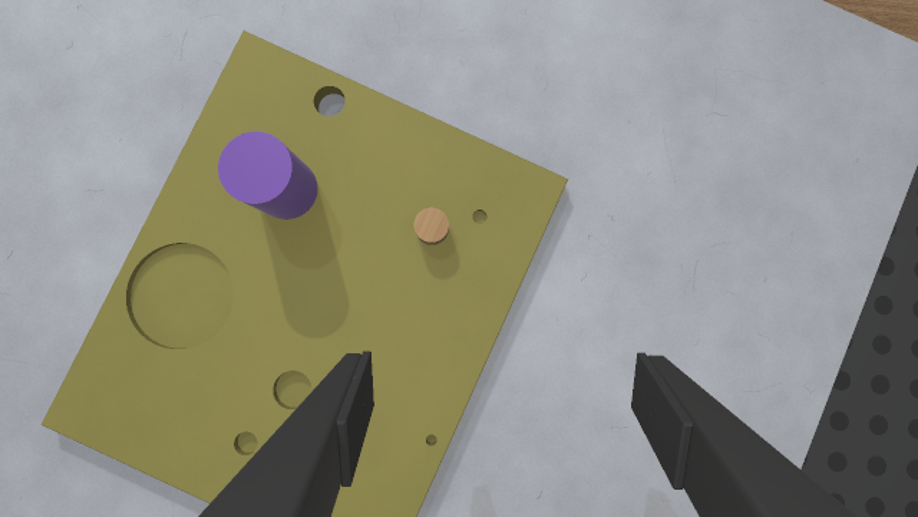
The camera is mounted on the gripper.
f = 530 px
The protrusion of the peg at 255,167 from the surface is 4.0 centimeters.
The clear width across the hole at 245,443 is 1.0 centimeters.
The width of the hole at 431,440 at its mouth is 0.5 centimeters.
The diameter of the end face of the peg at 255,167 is 2.8 centimeters.
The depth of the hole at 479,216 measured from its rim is 0.3 centimeters.
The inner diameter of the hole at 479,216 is 0.7 centimeters.
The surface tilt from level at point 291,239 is 0°.
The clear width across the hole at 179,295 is 4.7 centimeters.
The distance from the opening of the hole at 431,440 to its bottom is 0.5 centimeters.
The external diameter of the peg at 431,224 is 1.5 centimeters.
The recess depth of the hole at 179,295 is 0.4 centimeters.
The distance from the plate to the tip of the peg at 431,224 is 1.2 centimeters.
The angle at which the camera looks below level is 86°.
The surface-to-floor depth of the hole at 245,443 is 0.4 centimeters.
